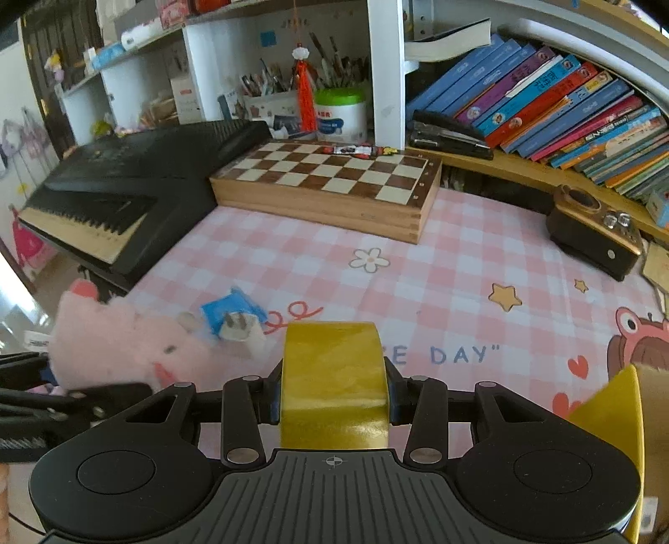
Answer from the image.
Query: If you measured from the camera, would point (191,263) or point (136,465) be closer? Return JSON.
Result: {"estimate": "point (136,465)"}
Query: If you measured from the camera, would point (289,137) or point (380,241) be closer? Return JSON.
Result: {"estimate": "point (380,241)"}
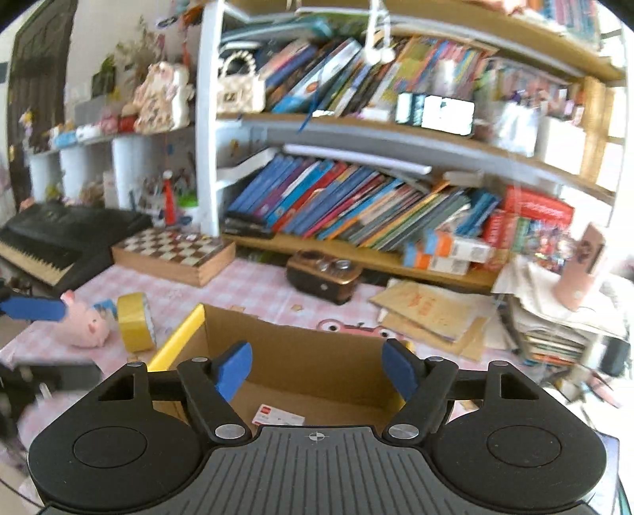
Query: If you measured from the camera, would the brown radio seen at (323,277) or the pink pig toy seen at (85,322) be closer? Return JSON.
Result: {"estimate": "pink pig toy"}
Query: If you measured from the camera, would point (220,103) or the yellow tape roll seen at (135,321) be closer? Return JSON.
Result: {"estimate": "yellow tape roll seen at (135,321)"}
